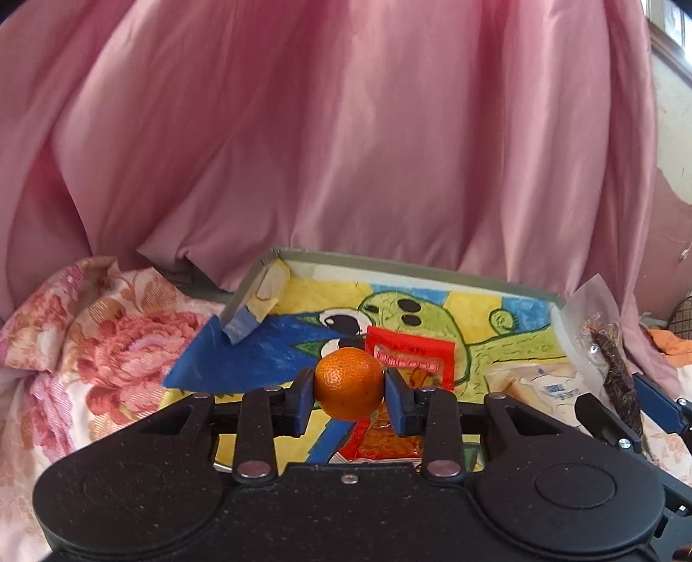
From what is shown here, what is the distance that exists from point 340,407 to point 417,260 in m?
0.327

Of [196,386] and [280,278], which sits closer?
[196,386]

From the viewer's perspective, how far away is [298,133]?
37.0 cm

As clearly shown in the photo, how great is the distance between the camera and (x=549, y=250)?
334 mm

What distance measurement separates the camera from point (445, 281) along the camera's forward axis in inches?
13.77

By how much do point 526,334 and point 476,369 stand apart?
0.096 meters

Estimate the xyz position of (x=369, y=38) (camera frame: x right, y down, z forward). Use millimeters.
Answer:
(20, -254, 240)

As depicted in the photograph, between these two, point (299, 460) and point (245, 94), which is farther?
point (245, 94)

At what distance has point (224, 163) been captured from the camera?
39.0 cm

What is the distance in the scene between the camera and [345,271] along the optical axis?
1.157ft

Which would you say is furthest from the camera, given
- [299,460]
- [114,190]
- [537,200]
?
[537,200]

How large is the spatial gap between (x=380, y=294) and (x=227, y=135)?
0.998 feet

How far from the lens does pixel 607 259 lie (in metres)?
0.354

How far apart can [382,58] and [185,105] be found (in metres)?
0.213

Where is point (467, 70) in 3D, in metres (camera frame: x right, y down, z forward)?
(0.122, -0.235, 0.257)

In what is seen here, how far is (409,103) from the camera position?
0.282 m

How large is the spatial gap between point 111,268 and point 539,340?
1.570 feet

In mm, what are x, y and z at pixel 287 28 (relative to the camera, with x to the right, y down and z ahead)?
(-83, -363, 316)

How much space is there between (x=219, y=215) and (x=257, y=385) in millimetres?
246

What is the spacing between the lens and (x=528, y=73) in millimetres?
224

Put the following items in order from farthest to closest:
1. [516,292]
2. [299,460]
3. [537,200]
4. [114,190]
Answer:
[516,292], [537,200], [114,190], [299,460]

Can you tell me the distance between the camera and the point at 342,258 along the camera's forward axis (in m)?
0.348

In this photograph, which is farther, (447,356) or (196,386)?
(447,356)
